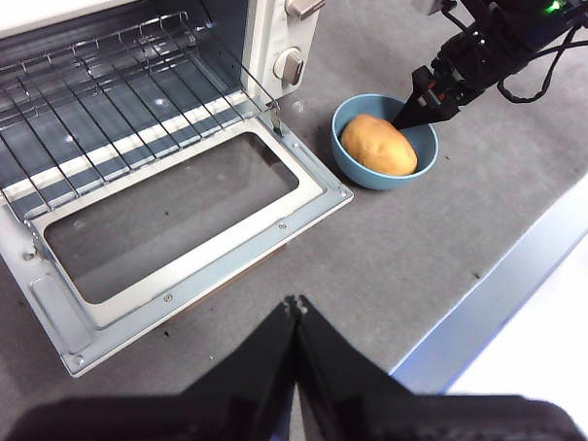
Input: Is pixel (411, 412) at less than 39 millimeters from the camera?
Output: No.
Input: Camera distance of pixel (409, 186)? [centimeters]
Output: 52.3 centimeters.
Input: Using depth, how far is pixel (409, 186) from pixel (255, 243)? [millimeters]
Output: 223 millimeters.
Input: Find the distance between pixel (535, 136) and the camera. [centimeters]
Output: 60.8 centimeters.
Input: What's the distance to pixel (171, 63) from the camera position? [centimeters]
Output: 52.2 centimeters.
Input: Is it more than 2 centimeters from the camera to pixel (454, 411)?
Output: Yes.
